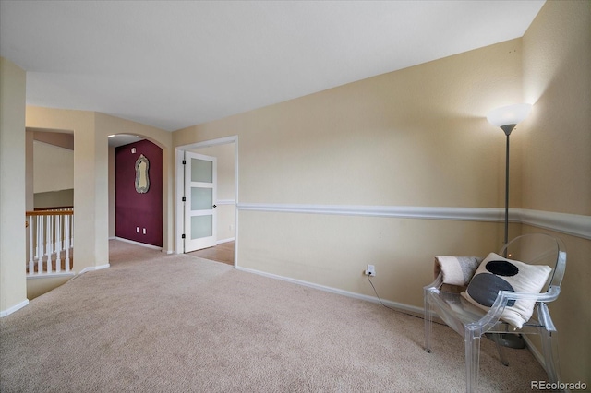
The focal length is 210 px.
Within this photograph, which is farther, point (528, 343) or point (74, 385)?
point (528, 343)

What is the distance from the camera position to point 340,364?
1309 mm

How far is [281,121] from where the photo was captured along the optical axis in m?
2.73

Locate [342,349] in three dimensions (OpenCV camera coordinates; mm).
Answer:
(322, 1055, 1444)

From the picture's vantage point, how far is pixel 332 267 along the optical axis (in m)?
2.35

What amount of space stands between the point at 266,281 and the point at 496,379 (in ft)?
6.87

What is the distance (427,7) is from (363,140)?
105cm

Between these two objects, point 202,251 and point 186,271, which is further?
point 202,251

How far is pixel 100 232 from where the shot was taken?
10.2ft

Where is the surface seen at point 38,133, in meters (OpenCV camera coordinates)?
(-4.98, -1.23, 4.05)

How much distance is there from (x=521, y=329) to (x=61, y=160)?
7331mm

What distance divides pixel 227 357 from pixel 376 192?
1.82 meters

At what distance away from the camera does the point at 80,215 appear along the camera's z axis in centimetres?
301

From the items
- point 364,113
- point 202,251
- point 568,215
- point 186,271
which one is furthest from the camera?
point 202,251

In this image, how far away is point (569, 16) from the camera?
1132 mm

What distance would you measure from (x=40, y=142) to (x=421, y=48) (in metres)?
6.67

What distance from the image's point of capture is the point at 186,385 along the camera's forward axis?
1.15m

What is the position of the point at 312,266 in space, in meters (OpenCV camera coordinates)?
(0.20, 0.83, 2.48)

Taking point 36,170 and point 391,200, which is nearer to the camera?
point 391,200

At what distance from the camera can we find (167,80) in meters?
2.24

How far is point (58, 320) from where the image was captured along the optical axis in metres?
1.76

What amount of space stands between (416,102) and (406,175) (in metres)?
0.68

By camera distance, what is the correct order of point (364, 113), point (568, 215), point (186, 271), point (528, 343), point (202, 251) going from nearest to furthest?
1. point (568, 215)
2. point (528, 343)
3. point (364, 113)
4. point (186, 271)
5. point (202, 251)
